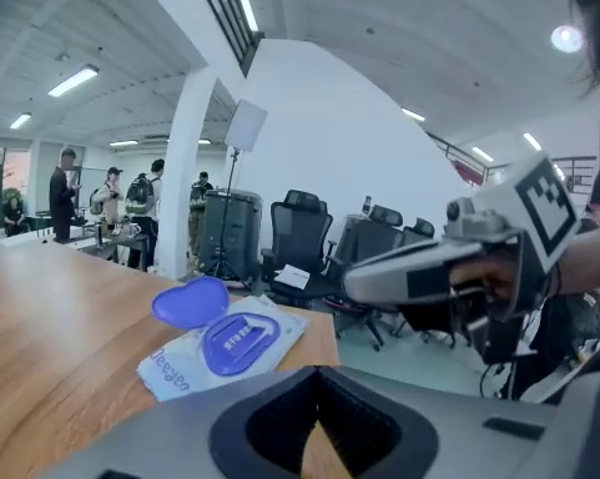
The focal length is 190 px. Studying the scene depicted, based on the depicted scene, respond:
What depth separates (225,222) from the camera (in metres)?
1.83

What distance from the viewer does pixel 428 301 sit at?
4.32 inches

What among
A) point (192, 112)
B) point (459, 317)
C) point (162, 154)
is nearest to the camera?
point (459, 317)

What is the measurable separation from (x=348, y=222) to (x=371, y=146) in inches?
51.00

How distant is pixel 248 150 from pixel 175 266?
4.814ft

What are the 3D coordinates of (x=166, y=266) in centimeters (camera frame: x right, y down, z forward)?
(-153.8, 26.1, 193.4)

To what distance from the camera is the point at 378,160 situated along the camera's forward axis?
252.2 cm

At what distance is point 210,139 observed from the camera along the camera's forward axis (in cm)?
432.4

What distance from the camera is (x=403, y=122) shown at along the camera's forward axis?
97.29 inches

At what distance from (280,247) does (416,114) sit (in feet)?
22.84

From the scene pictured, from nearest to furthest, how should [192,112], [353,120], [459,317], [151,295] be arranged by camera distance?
[459,317] < [151,295] < [192,112] < [353,120]

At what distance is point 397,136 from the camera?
248.8 centimetres

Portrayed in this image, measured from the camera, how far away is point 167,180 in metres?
1.83

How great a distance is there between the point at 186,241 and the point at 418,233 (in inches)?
105.77

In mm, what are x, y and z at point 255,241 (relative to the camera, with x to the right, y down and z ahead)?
(-538, 16, 2254)

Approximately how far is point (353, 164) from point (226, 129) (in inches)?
128.01

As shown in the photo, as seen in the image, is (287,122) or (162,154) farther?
(162,154)

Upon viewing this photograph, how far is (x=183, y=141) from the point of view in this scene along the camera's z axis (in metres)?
1.78

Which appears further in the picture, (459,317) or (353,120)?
(353,120)

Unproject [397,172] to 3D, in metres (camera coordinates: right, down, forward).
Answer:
(1.388, -1.012, 2.524)

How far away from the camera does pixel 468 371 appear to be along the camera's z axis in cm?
118.4

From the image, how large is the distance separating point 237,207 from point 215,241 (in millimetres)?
431
